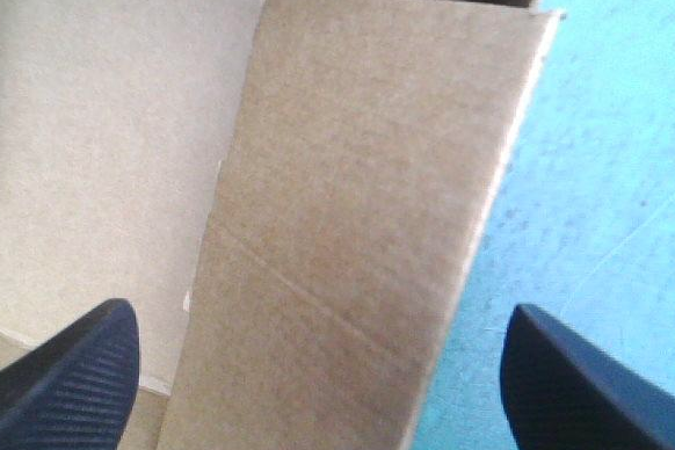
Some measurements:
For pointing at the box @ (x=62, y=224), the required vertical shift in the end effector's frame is down.
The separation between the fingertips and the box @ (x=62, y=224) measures 19.1 centimetres.
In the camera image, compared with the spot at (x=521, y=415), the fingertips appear higher.
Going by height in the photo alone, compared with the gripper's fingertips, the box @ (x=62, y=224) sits higher.
